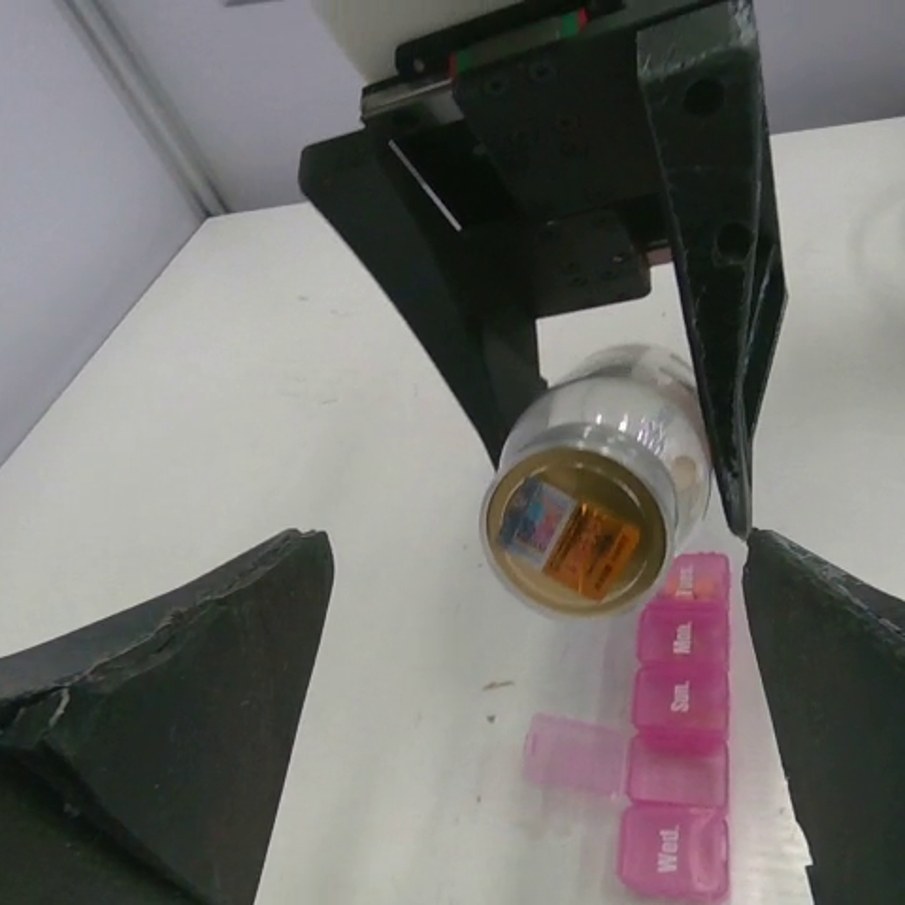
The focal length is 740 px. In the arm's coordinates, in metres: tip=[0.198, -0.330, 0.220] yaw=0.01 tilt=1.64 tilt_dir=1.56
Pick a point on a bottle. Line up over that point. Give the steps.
Bottle: at (600, 489)
Where the gripper would land: (532, 549)
Offset right in the image ≈ 0.016 m
Offset up in the image ≈ 0.006 m
Image right, in the arm's axes = (cos(yaw), sin(yaw)) = (cos(0.01), sin(0.01)) = (1.000, 0.010)
Image up, in the arm's axes = (-sin(yaw), cos(yaw)) = (-0.010, 1.000)
Move = offset right × image right + offset up × image up = 0.016 × (1.000, 0.010) + 0.006 × (-0.010, 1.000) = (0.016, 0.006) m
Goal = tip + move = (0.198, -0.330) + (0.016, 0.006) = (0.214, -0.324) m
Length of the move = √(0.016² + 0.006²) = 0.017 m
Lined up to begin with (within 0.02 m)? 0.017 < 0.02, so yes
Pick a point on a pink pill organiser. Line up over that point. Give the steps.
Pink pill organiser: at (664, 762)
Where the gripper would land: (532, 549)
Offset right in the image ≈ 0.002 m
Offset up in the image ≈ 0.024 m, ignoring height (the point only appears below the landing spot because of the viewpoint)
Image right, in the arm's axes = (cos(yaw), sin(yaw)) = (cos(0.01), sin(0.01)) = (1.000, 0.010)
Image up, in the arm's axes = (-sin(yaw), cos(yaw)) = (-0.010, 1.000)
Move = offset right × image right + offset up × image up = 0.002 × (1.000, 0.010) + 0.024 × (-0.010, 1.000) = (0.002, 0.024) m
Goal = tip + move = (0.198, -0.330) + (0.002, 0.024) = (0.200, -0.306) m
Length of the move = √(0.002² + 0.024²) = 0.024 m
Lined up to begin with (within 0.02 m)? 0.024 ≥ 0.02, so no
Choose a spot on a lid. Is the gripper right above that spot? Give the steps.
Lid: at (572, 523)
Where the gripper would land: (532, 549)
Offset right in the image ≈ 0.009 m
Offset up in the image ≈ 0.003 m
Image right, in the arm's axes = (cos(yaw), sin(yaw)) = (cos(0.01), sin(0.01)) = (1.000, 0.010)
Image up, in the arm's axes = (-sin(yaw), cos(yaw)) = (-0.010, 1.000)
Move = offset right × image right + offset up × image up = 0.009 × (1.000, 0.010) + 0.003 × (-0.010, 1.000) = (0.009, 0.003) m
Goal = tip + move = (0.198, -0.330) + (0.009, 0.003) = (0.207, -0.327) m
Length of the move = √(0.009² + 0.003²) = 0.009 m
Lined up (within 0.02 m)? 0.009 < 0.02, so yes
